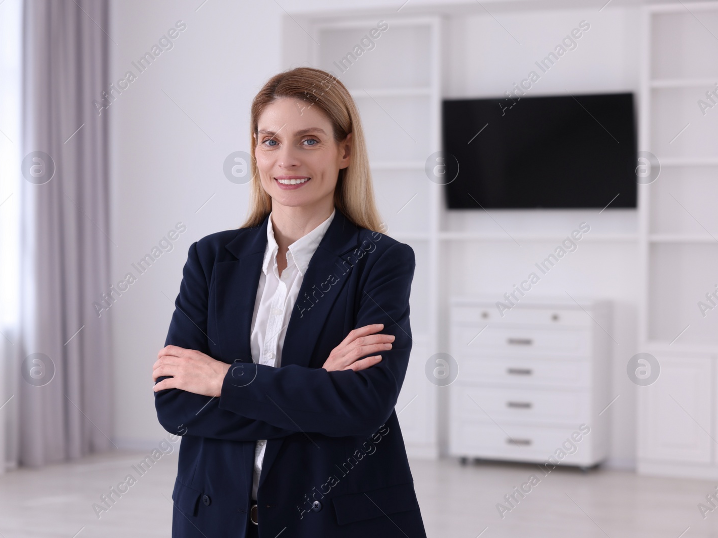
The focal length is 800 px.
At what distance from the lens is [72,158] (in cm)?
471

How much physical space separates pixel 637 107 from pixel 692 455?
197 centimetres

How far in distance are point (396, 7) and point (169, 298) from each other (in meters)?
2.19

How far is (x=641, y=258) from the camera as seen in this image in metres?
4.54

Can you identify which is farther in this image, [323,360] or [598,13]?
[598,13]

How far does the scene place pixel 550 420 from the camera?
4529 millimetres

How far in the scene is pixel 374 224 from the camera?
5.28 ft

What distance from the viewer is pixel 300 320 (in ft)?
4.80

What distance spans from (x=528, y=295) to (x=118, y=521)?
265 centimetres

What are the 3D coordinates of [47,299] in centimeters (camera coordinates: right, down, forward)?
(-177, 18, 454)

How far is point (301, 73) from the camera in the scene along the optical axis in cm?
150

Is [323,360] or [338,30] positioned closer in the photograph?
[323,360]

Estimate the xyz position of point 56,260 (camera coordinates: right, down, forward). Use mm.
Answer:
(-1742, -46, 4591)

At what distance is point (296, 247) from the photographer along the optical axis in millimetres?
1521

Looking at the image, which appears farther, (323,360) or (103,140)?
(103,140)

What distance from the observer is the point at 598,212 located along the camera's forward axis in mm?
4810

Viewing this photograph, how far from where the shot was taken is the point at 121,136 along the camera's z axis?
16.4 feet

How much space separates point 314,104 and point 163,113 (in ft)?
12.0

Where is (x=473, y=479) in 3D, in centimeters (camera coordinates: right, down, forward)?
(62, 114, 436)

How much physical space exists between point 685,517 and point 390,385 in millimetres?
2807

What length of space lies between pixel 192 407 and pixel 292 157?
50 cm
